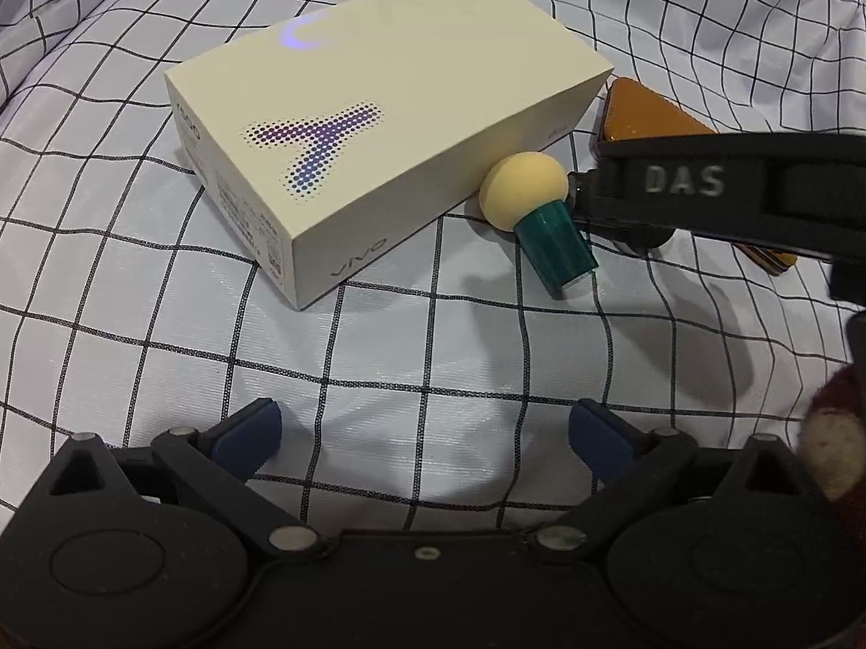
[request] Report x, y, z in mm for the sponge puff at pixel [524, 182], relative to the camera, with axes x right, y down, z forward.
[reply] (36, -44, 166)
